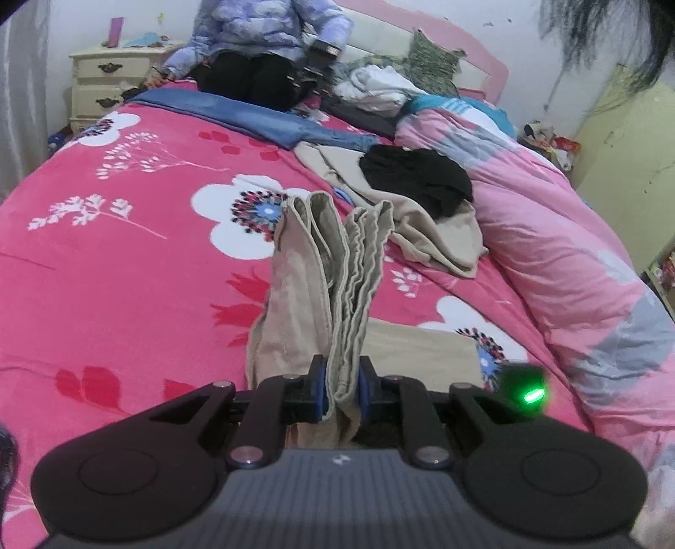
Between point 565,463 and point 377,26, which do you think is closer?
point 565,463

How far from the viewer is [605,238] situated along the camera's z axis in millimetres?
502

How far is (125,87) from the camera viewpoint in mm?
916

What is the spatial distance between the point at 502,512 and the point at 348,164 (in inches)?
24.81

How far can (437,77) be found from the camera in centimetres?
117.8

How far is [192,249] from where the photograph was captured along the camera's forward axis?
37.5 centimetres

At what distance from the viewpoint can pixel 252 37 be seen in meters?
0.764

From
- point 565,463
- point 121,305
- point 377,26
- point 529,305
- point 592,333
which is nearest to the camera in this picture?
point 565,463

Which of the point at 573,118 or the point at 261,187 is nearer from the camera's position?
the point at 261,187

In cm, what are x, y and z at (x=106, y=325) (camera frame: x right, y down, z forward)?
(-24.8, 4.3, 26.4)

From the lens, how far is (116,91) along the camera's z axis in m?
0.915

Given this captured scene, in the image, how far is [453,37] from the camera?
1.150 meters

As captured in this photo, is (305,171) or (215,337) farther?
(305,171)

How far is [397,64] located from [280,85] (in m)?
0.744

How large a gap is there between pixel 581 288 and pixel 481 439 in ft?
1.850

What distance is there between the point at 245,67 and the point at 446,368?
980 millimetres

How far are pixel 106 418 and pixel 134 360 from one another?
0.069 m

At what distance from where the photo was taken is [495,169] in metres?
0.624

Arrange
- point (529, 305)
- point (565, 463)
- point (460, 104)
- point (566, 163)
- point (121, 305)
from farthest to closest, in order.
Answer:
point (566, 163), point (460, 104), point (529, 305), point (121, 305), point (565, 463)

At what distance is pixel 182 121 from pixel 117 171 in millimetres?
263

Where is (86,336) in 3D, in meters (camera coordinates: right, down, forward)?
(-0.264, 0.054, 0.246)

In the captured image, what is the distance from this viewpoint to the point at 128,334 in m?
0.271

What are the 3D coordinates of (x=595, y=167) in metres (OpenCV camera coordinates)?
(1.610, -0.736, 1.383)
